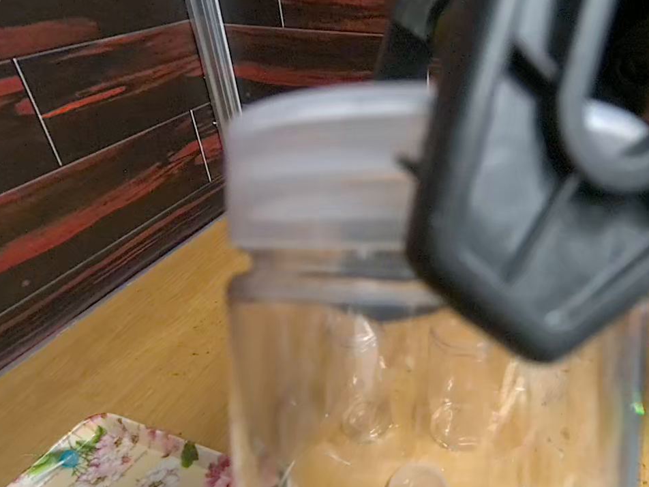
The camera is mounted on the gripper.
(1) Find the depth of the spot at (136, 468).
Solution: About 43.2 centimeters.
(2) So how far is the spot at (8, 132) from the spot at (211, 119)?
Solution: About 29.8 centimeters.
(3) i need the depth for the spot at (211, 119)
Solution: About 82.1 centimeters.
(4) What's the depth of the spot at (55, 409) in this frame?
Solution: About 50.9 centimeters.
(5) Work out how far the spot at (153, 232) is from the camera's viewpoint.
Solution: About 74.4 centimeters.
(6) how far past the spot at (20, 412) is the spot at (93, 162), depth-wise
Solution: About 14.3 centimeters.
(7) Kindly provide the distance between the spot at (55, 409) and the spot at (136, 468).
Solution: About 12.8 centimeters.
